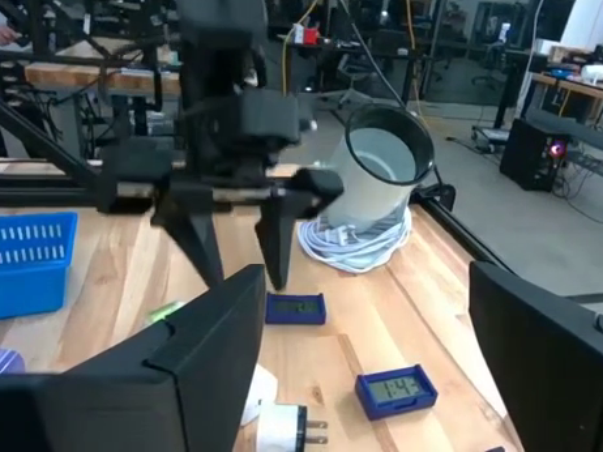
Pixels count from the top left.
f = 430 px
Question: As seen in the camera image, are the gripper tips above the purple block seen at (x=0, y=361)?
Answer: Yes.

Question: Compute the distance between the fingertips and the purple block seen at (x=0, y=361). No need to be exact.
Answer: 0.34m.

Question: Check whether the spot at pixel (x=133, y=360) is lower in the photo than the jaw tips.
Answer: Yes.

